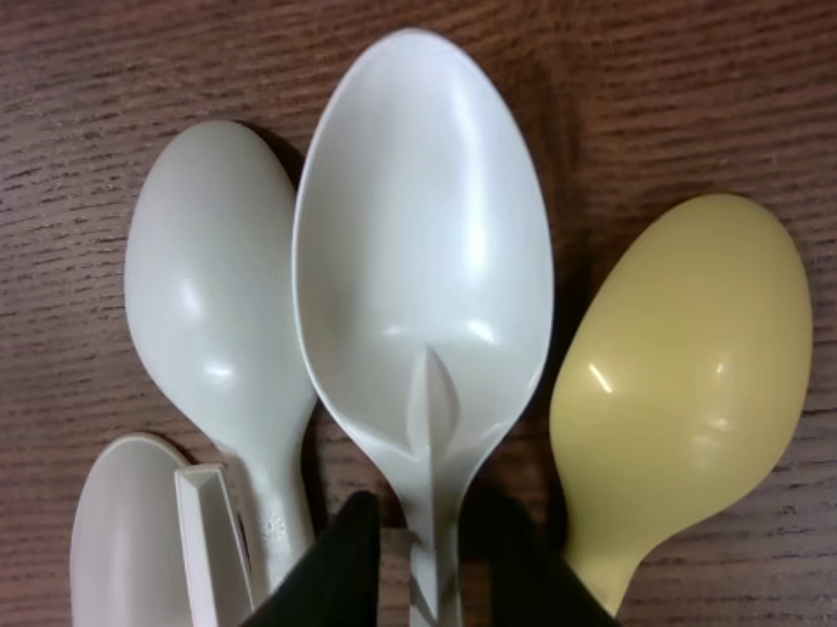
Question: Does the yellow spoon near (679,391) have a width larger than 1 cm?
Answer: yes

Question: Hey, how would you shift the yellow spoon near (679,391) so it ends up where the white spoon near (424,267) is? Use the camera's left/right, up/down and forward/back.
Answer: 3.4 cm to the left, then 1.7 cm up, then 0.9 cm forward

